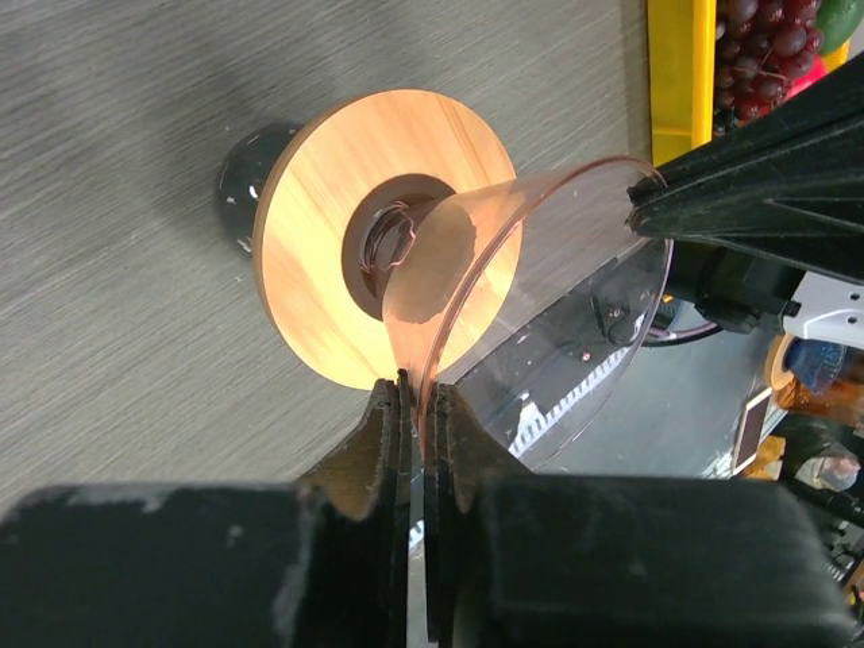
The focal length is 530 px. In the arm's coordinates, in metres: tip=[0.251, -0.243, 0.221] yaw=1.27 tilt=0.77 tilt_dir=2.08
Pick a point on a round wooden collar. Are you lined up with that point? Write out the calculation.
Round wooden collar: pixel (317, 243)
Where the gripper would land, going straight down: (325, 325)
Error right in the picture: about -0.001 m
Error up in the picture: about 0.031 m
Picture right, in the arm's axes = (cos(yaw), sin(yaw)) = (cos(1.27), sin(1.27)) = (0.296, 0.955)
Picture up, in the arm's axes = (-sin(yaw), cos(yaw)) = (-0.955, 0.296)
Move = error right * picture right + error up * picture up = -0.001 * (0.296, 0.955) + 0.031 * (-0.955, 0.296) = (-0.030, 0.008) m
New position = tip + move = (0.251, -0.243) + (-0.030, 0.008) = (0.221, -0.235) m
Distance to move = sqrt((-0.030)^2 + 0.008^2) = 0.031 m
Lined up (within 0.02 m)? 0.031 >= 0.02, so no
